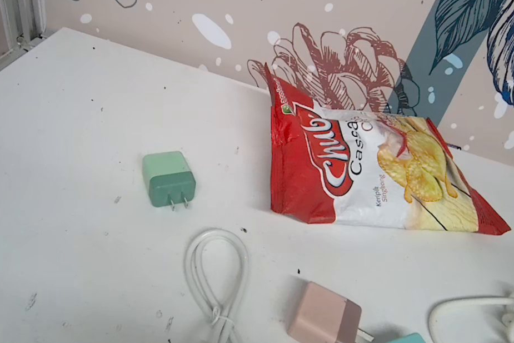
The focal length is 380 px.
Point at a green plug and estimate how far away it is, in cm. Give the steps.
Pixel: (168, 175)
Edge pixels: (166, 152), (173, 208)
Size in pixels = √((173 − 166)² + (208 − 152)²) = 56 px
True size ≈ 5.2 cm
Depth = focal length × true size ÷ size in pixels = 380 × 5.2 ÷ 56 = 35.3 cm
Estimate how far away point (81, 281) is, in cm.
28.8
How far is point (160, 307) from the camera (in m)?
0.287
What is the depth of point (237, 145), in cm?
44.7
